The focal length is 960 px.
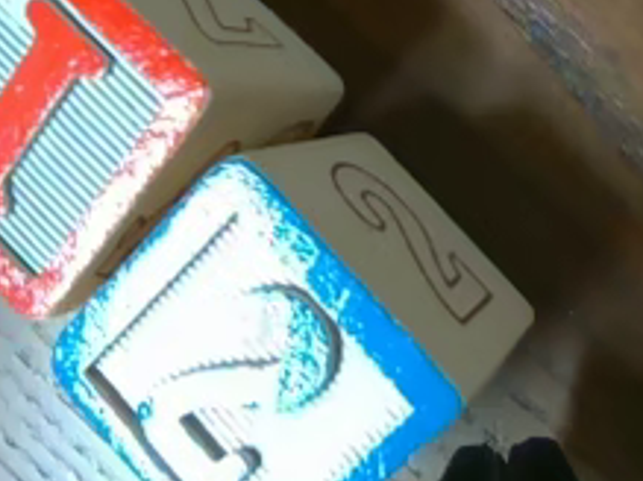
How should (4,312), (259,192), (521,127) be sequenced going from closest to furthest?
(259,192) < (521,127) < (4,312)

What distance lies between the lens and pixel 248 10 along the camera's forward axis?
10.3cm

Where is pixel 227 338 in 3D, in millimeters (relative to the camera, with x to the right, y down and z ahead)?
(-8, 8, 86)

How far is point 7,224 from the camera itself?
9.3 centimetres

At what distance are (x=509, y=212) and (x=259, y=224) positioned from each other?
0.111ft

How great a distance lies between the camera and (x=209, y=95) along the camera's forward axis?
83 mm

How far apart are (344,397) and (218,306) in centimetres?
1.4

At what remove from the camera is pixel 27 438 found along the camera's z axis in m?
0.137

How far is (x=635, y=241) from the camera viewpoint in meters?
0.100

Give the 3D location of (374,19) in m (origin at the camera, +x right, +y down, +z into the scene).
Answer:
(0.006, -0.025, 0.107)

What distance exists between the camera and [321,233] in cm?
8.1

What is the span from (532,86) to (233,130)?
0.033m

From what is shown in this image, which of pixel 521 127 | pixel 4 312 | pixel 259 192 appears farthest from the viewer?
pixel 4 312

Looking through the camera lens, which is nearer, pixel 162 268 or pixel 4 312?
pixel 162 268

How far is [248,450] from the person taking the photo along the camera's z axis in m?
0.087

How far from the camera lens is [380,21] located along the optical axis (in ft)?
0.352

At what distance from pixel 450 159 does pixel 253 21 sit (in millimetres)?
26

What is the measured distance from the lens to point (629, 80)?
0.097 meters

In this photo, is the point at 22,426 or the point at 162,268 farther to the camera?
the point at 22,426

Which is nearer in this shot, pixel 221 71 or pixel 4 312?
pixel 221 71

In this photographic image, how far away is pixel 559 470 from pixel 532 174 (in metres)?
0.034

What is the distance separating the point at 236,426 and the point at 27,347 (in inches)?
2.20

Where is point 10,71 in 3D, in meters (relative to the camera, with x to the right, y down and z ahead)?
(-0.027, -0.015, 0.091)
